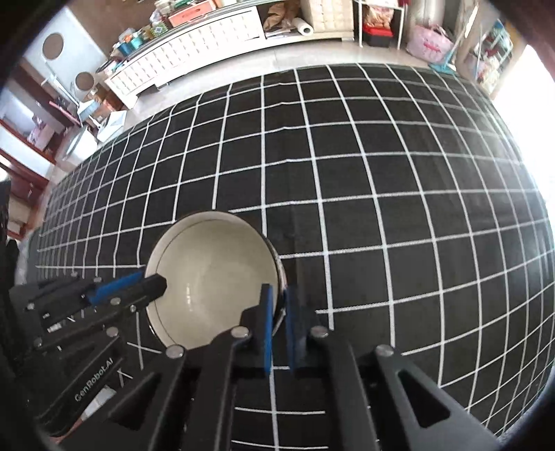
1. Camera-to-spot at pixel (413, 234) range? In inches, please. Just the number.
6.7
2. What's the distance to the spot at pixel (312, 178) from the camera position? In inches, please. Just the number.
8.1
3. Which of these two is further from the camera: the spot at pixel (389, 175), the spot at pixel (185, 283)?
spot at pixel (389, 175)
